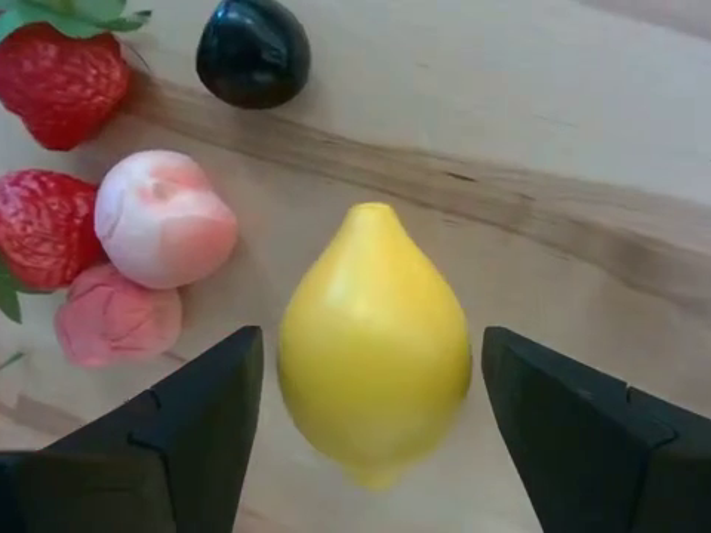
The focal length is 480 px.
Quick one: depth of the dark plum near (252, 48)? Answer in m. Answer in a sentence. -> The dark plum near (252, 48) sits about 0.105 m away.
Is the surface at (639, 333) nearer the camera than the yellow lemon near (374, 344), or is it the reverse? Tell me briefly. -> Closer: the yellow lemon near (374, 344)
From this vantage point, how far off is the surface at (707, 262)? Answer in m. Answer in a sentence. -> That's 0.117 m.
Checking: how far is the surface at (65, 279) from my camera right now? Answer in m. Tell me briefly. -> Estimated at 0.118 m.
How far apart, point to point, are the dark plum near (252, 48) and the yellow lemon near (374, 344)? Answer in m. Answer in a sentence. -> I'd say 0.069 m.
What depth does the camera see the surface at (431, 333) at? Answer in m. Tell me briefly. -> Maybe 0.100 m.
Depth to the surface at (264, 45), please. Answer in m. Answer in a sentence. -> It's about 0.104 m away.
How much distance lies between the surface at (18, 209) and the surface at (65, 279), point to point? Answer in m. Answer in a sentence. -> That's roughly 0.020 m.
